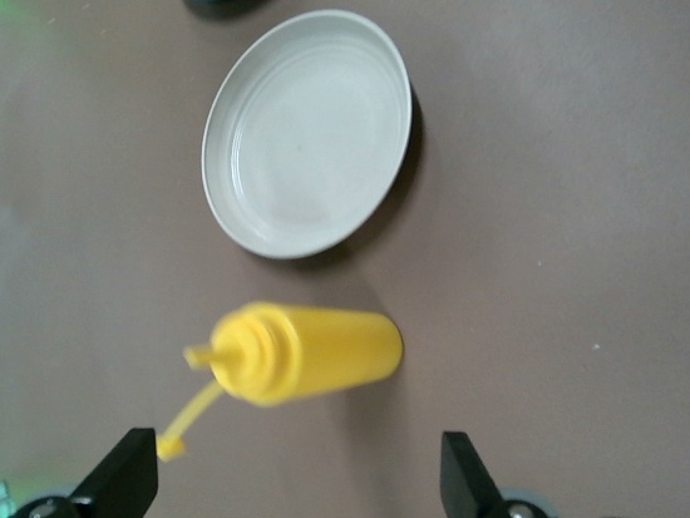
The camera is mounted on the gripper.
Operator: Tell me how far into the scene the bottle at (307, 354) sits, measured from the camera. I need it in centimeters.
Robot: 23.3 cm
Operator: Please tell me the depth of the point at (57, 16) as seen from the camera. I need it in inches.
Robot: 24.6 in
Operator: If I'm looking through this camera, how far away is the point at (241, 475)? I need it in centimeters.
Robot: 39.8 cm
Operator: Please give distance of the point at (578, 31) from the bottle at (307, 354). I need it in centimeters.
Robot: 26.7 cm
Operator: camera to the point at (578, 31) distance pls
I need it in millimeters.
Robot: 313 mm
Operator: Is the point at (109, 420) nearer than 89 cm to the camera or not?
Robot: Yes
